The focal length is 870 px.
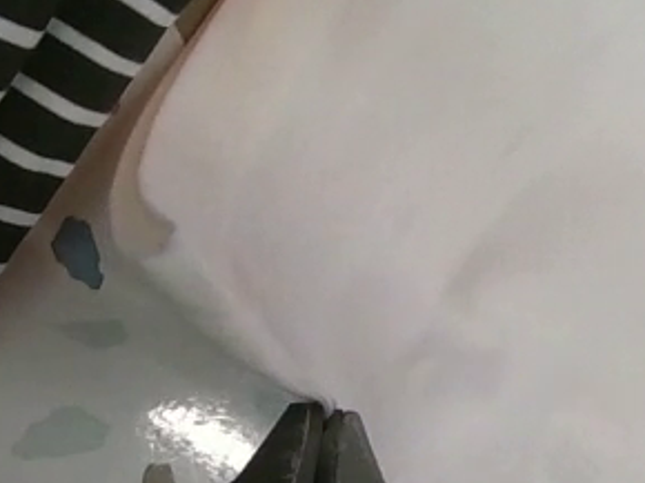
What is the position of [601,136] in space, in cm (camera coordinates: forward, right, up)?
(20.8, 6.8, 2.5)

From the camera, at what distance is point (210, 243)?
191 mm

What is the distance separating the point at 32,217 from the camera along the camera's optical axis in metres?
0.143

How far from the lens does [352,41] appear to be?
192mm

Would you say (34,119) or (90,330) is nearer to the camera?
(34,119)

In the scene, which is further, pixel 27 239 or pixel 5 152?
pixel 27 239

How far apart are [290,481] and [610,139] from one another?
13.9cm

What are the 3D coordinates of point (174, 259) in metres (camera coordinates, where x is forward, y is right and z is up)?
(0.190, -0.032, -0.004)

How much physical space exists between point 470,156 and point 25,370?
0.361ft

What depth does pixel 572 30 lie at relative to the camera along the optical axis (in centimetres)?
20.2

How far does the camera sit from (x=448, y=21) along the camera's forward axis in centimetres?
19.6

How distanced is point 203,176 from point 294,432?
78mm

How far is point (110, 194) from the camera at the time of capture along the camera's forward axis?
18.7 centimetres

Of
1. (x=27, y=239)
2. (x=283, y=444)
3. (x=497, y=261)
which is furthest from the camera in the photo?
(x=497, y=261)

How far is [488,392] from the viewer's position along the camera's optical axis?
0.211 m

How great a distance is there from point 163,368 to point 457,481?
7.8 centimetres

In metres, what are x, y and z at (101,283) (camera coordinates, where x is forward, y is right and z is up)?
(0.189, -0.047, -0.009)

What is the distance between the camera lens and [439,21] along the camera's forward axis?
0.642 feet

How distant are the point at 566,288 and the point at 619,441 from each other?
0.152ft

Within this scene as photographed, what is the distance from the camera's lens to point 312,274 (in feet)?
0.646

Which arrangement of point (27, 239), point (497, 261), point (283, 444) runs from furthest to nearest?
point (497, 261) → point (27, 239) → point (283, 444)

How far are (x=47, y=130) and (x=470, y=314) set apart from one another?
0.111 m

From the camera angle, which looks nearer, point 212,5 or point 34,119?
point 34,119
